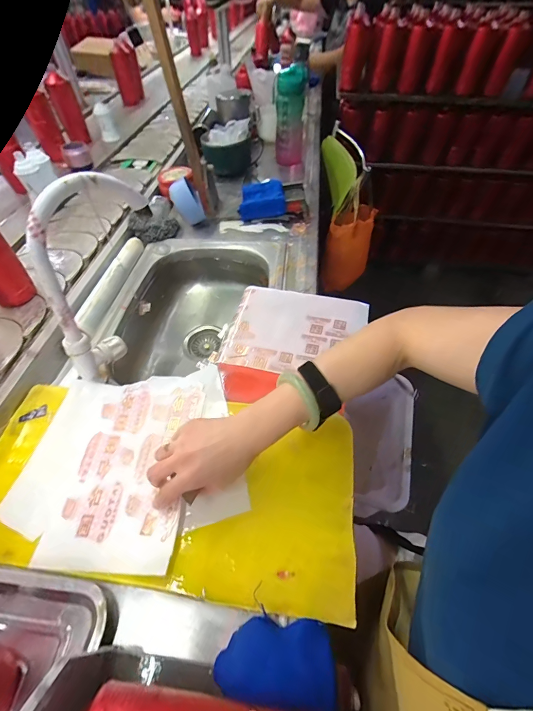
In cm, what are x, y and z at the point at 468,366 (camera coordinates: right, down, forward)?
(17.9, 1.0, 28.4)

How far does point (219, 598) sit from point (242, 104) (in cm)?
140.3

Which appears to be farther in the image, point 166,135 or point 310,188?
point 166,135

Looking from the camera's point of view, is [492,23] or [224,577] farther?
[492,23]

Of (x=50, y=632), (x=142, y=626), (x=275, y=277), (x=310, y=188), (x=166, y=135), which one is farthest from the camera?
(x=166, y=135)

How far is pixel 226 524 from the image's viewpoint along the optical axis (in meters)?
0.392

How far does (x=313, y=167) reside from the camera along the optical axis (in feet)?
3.569

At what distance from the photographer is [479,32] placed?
1.280m

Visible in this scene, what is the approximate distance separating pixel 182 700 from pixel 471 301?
8.041 ft

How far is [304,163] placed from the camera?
1.070 m

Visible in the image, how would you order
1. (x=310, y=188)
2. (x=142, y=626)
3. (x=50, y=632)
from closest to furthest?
(x=50, y=632), (x=142, y=626), (x=310, y=188)

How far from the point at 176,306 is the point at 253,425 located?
487 millimetres

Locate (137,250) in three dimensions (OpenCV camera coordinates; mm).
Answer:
(-302, -245, 750)

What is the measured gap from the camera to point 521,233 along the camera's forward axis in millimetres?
1700

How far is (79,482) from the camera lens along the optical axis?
438mm

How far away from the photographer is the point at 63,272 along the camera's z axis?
70.1cm

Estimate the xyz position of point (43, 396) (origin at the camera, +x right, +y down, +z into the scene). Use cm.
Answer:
(-36.4, 6.7, 52.2)

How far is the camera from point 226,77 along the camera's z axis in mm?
1200

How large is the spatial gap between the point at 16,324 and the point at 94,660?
56.5 centimetres

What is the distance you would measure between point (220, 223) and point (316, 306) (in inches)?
16.79

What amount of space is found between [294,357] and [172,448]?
0.843 feet

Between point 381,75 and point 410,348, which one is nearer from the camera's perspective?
point 410,348

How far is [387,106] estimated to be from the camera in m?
1.283
